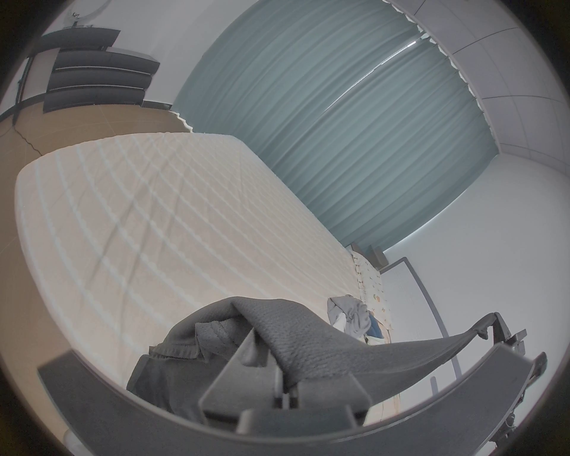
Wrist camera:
| the spot at (419, 164) depth value (m) | 1.20 |
| farther-by the spot at (393, 222) vs the spot at (289, 214) (m) | 0.55 |
| farther object (the spot at (165, 112) | the spot at (198, 170)) | spot at (165, 112) |
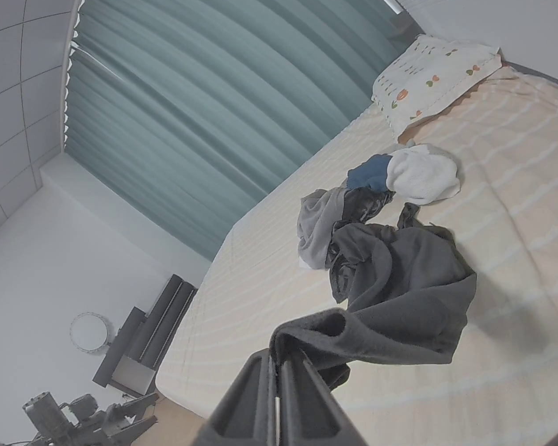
| the spot at (307, 230) depth value (m) | 0.62 |
| farther-by the spot at (126, 127) vs the spot at (337, 108) (m) | 0.47 |
| farther object (the spot at (215, 129) | the spot at (178, 226)) | spot at (178, 226) |
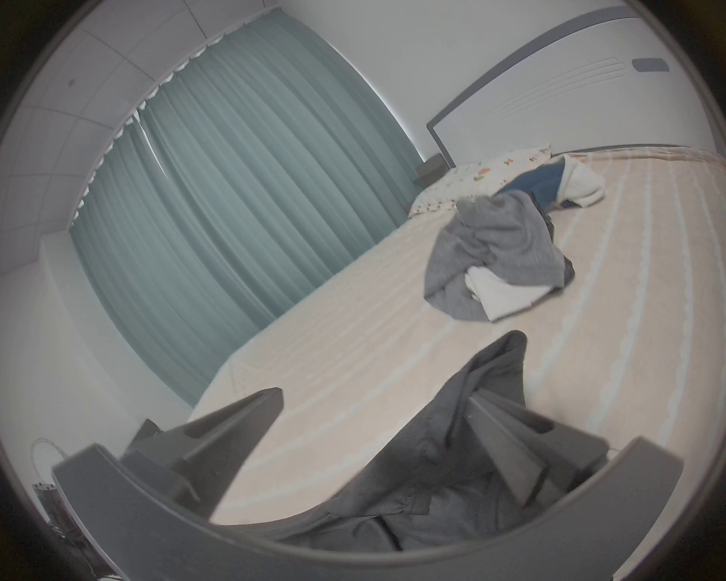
| the spot at (312, 257) depth value (m) | 1.39 |
| farther object (the spot at (362, 219) | the spot at (316, 403)) | spot at (362, 219) |
